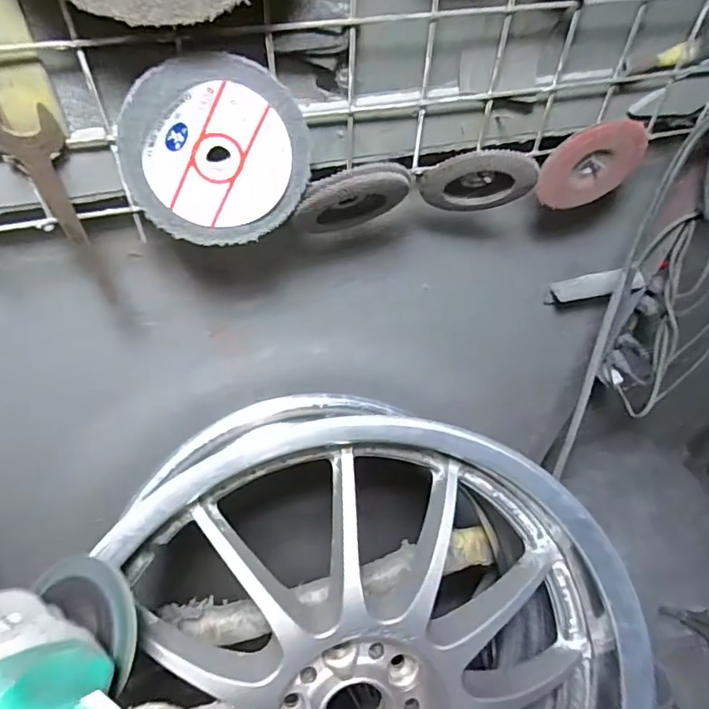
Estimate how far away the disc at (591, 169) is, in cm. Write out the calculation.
Opposite edges: (536, 196), (646, 129)
Actual size ~ 11.1 cm
Size in the image = sqrt((646 - 536)**2 + (196 - 129)**2) = 129 px
Focal length ~ 540 px
Distance from the camera = focal length * actual size / size in the image = 540 * 11.1 / 129 = 46.5 cm
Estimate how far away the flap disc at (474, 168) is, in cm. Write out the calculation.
Opposite edges: (418, 188), (538, 172)
Actual size ~ 9.9 cm
Size in the image = sqrt((538 - 418)**2 + (188 - 172)**2) = 121 px
Distance from the camera = focal length * actual size / size in the image = 540 * 9.9 / 121 = 44.2 cm
